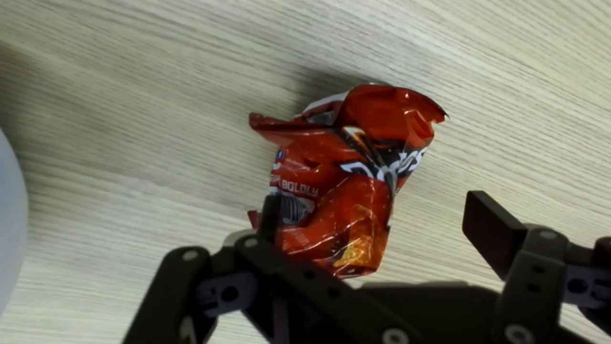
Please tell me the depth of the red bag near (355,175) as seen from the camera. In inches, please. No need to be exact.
7 in.
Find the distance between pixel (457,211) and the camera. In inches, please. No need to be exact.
11 in.
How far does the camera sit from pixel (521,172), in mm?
266 mm.
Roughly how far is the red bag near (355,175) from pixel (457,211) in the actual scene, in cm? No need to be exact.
14 cm.
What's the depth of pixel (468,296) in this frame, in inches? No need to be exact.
3 in.
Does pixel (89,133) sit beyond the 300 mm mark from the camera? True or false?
False.
